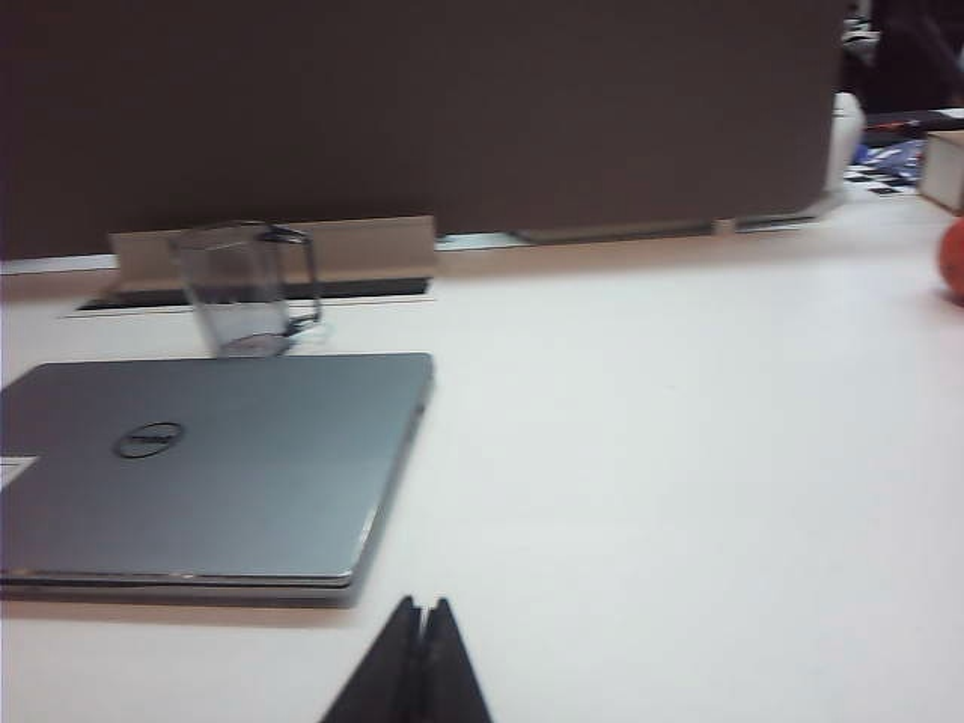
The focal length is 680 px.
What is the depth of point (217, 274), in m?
0.522
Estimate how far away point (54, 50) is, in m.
0.706
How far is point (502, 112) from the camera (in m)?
0.702
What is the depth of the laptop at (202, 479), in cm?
40.8
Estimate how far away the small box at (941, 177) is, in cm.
76.4
